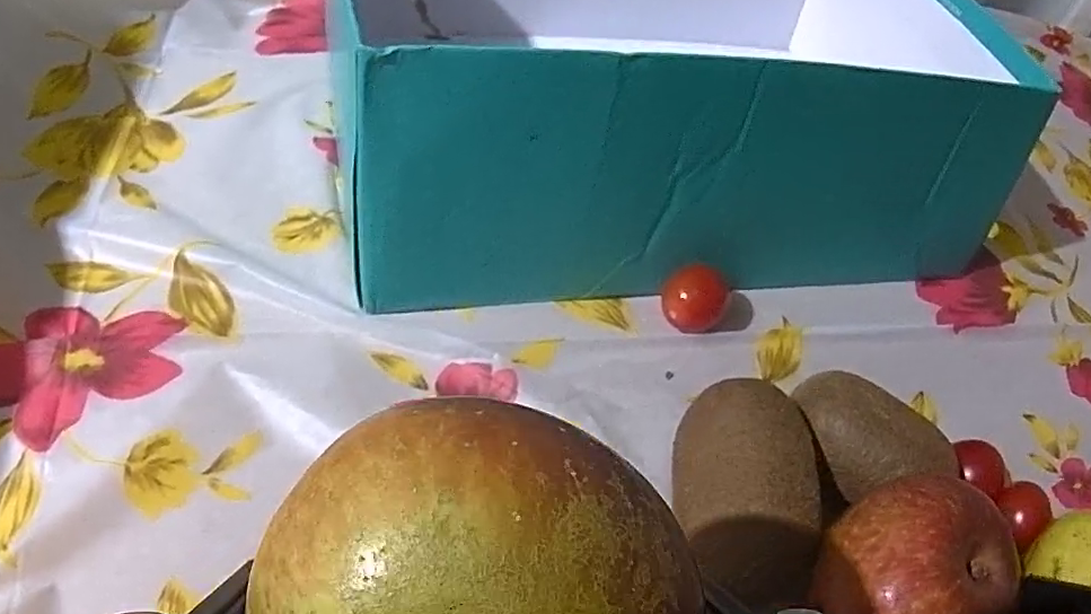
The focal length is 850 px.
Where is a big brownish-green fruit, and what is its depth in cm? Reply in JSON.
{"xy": [473, 606], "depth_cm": 9.7}
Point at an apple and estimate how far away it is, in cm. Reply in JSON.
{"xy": [917, 561], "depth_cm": 19.4}
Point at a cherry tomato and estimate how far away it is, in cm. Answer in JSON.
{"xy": [692, 296], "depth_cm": 30.2}
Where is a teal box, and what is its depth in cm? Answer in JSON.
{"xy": [598, 77], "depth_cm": 24.3}
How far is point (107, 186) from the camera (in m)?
0.340
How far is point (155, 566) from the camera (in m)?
0.237
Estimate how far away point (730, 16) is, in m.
0.454
